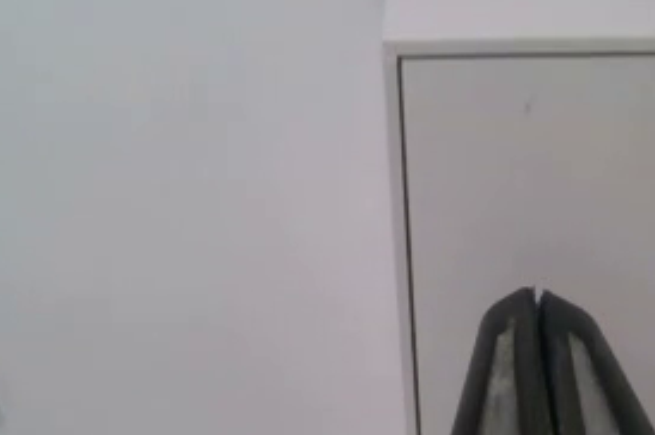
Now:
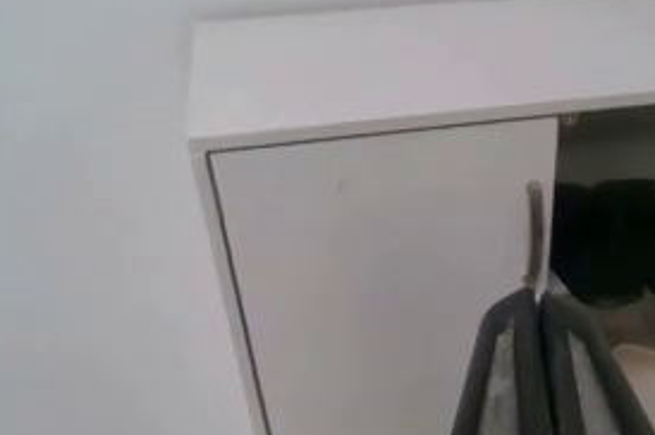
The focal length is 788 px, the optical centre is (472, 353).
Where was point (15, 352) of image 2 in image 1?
[185, 268]
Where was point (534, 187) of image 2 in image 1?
out of view
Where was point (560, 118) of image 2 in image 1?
out of view
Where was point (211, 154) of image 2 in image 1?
[402, 59]
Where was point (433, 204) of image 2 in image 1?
[620, 139]
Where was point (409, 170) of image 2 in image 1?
[600, 99]
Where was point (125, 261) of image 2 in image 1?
[296, 190]
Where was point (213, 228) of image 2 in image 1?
[396, 136]
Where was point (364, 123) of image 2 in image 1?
[562, 41]
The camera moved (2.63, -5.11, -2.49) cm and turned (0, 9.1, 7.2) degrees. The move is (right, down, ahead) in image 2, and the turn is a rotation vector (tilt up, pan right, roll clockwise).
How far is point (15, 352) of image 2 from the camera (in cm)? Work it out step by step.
Same point in image 1: (185, 268)
Lens distortion: small
Without the rotation = (185, 268) rotated by (0, -9.1, -7.2) degrees = (24, 309)
Disparity in y = 309 − 352 = -43 px
Pixels from centre = 309 − 353 = -44 px
Depth = (focal length × move down − pixels from centre × move ahead) / disparity = (788 × (-5.11) − (-44) × (-2.49)) / (-43) = (-4026.68 − 109.56) / (-43) = -4136.24 / (-43) = 96.2 cm
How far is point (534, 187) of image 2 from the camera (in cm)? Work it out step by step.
Same point in image 1: out of view, so can't triangulate
Depth by eye ≈ 65.0 cm
